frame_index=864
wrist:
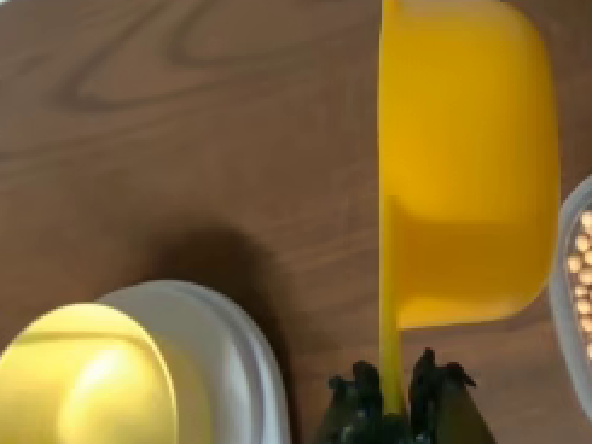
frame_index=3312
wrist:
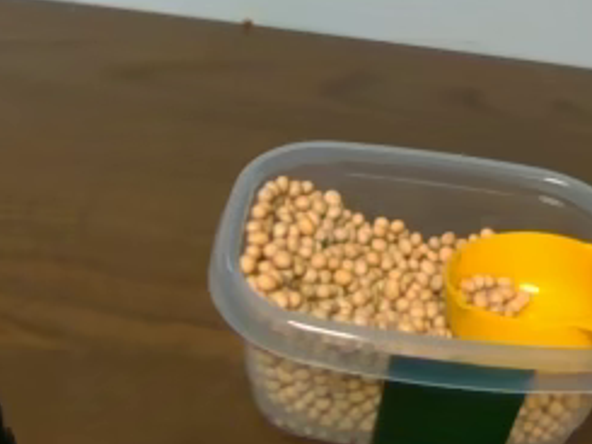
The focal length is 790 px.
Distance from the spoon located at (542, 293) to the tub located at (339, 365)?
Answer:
10.2 cm
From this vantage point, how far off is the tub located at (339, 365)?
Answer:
24.4 cm
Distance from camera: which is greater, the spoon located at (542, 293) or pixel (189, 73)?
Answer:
pixel (189, 73)
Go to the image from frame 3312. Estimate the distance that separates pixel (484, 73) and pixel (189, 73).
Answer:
21.6 cm
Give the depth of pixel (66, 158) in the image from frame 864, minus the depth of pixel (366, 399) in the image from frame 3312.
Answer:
26.6 cm
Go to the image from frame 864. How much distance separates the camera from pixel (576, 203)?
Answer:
28.8 cm
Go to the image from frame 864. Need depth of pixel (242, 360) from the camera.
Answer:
39.1 cm
